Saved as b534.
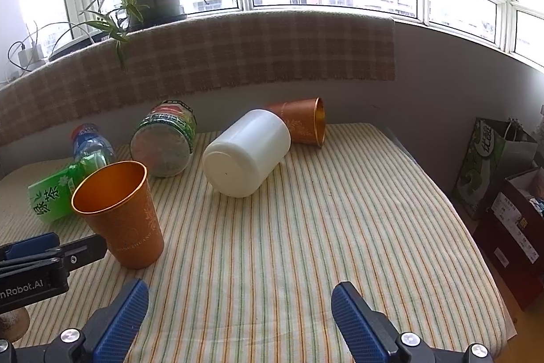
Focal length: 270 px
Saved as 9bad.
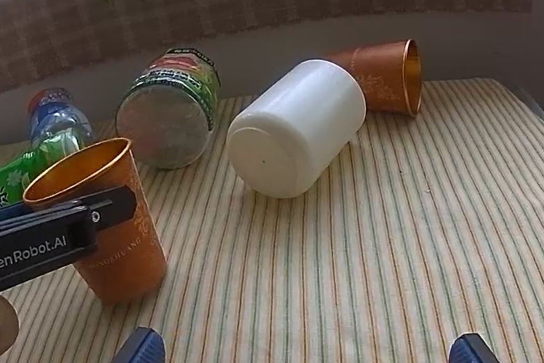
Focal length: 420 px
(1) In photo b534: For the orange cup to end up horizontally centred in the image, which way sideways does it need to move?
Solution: right
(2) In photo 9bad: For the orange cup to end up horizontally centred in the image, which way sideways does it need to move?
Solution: left
